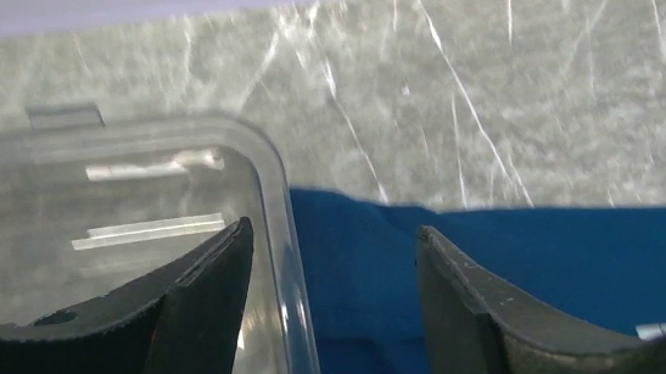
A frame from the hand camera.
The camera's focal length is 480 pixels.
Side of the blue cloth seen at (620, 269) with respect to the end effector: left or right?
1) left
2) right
2
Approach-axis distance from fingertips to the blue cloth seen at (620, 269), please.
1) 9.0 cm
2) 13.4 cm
1
